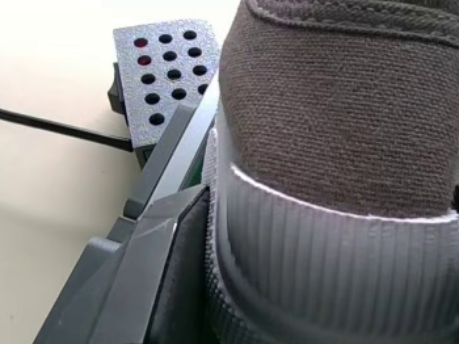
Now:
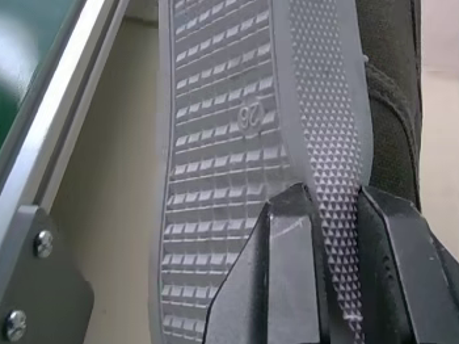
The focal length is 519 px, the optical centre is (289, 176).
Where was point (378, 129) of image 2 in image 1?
moved
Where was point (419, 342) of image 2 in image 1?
on the gripper
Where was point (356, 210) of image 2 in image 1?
on the gripper
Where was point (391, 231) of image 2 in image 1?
on the gripper
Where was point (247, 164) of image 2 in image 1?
out of view
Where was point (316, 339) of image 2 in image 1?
on the gripper
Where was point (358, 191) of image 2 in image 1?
on the gripper
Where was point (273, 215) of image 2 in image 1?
on the gripper
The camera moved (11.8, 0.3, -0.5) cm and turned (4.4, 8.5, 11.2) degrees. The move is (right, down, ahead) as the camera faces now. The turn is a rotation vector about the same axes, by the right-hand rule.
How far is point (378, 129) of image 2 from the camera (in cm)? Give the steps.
Match in image 1: it moved, so can't triangulate
Depth: about 11.1 cm
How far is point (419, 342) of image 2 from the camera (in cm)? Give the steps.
Match in image 1: it moves with the camera, so can't triangulate
Depth: about 6.2 cm
